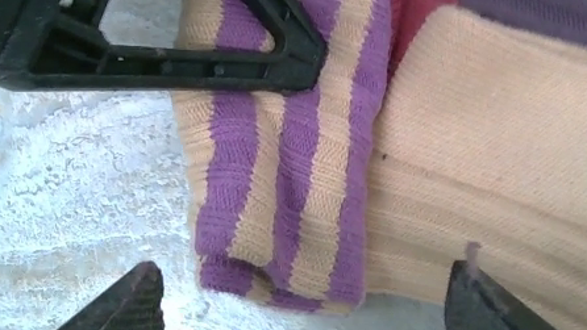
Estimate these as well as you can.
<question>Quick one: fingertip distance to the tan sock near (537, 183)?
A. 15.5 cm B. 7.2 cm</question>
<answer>B</answer>
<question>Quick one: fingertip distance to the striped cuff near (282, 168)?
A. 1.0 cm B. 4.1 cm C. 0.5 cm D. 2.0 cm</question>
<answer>B</answer>
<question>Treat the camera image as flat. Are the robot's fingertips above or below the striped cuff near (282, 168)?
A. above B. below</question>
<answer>B</answer>
